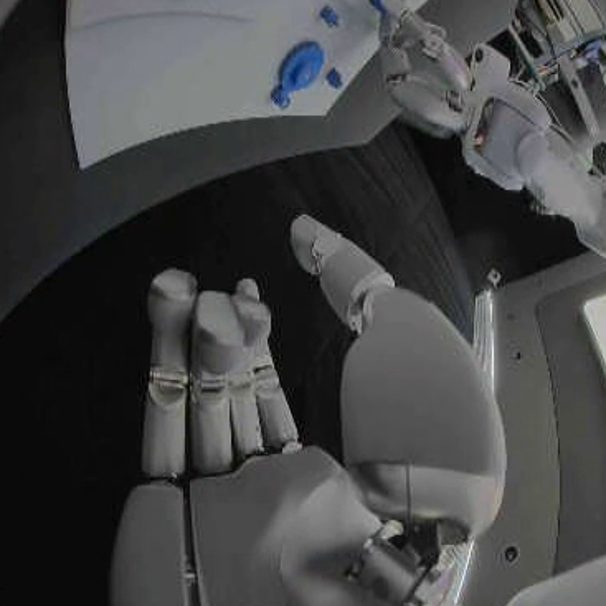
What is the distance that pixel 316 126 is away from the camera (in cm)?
41.1

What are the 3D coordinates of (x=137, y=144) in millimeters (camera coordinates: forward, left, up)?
(165, 161, 128)

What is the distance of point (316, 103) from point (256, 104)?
134 mm

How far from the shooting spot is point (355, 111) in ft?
1.50

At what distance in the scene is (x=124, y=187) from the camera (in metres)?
0.19

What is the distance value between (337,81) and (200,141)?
7.93 inches

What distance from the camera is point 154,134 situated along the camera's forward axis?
0.17 metres

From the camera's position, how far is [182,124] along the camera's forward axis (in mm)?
187

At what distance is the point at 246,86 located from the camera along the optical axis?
0.668 feet

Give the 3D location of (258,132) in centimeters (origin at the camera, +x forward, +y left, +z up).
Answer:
(30.8, 6.8, 21.2)

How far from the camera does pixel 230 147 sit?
0.29m

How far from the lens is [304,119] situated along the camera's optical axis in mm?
362

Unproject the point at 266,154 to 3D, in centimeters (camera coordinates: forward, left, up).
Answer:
(39.0, 6.8, 22.7)

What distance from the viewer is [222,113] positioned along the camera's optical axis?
21.5 centimetres
